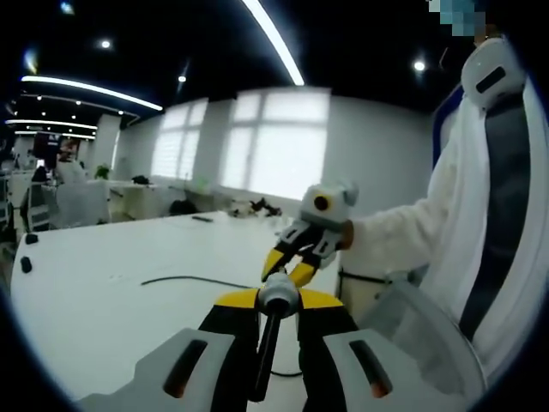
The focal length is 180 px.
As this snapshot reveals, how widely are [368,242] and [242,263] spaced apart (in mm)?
560

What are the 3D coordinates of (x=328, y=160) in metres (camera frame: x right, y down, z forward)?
(0.697, -0.629, 2.343)

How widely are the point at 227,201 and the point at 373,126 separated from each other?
89.68 inches

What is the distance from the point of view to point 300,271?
0.217 m

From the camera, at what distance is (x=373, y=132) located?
208.5 cm

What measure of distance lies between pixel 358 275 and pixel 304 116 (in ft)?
8.087

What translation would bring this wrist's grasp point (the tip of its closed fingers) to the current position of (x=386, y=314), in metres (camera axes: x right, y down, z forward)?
(0.191, 0.132, 0.121)

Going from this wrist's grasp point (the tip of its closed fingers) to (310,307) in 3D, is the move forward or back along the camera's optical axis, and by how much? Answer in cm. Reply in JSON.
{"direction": "back", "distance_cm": 3.5}

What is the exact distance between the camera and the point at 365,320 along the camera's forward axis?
10.74 inches

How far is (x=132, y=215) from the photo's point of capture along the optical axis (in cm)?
276.2

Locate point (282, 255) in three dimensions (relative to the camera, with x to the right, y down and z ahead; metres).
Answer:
(0.008, 0.063, 0.233)

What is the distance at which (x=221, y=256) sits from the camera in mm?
760

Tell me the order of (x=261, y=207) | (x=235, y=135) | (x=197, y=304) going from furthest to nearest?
(x=235, y=135) → (x=261, y=207) → (x=197, y=304)

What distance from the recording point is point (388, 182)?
6.831ft

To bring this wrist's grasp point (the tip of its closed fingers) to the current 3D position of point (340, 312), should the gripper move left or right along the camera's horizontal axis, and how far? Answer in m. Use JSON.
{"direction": "right", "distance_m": 0.029}

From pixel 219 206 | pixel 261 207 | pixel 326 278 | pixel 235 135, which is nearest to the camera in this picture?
pixel 326 278

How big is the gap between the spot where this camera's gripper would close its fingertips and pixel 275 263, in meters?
0.107

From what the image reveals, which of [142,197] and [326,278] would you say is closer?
[326,278]

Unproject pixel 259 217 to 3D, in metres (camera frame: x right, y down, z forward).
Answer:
(-0.173, 0.103, 1.802)

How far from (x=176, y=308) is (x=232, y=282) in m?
0.230

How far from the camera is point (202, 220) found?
4.291 feet

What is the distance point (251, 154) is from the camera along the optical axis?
8.827 ft

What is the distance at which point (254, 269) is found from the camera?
70.5cm

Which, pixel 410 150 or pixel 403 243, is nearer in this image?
pixel 403 243

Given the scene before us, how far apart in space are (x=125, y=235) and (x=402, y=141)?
2996mm

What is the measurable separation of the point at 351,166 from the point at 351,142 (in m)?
0.325

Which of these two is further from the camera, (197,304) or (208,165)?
(208,165)
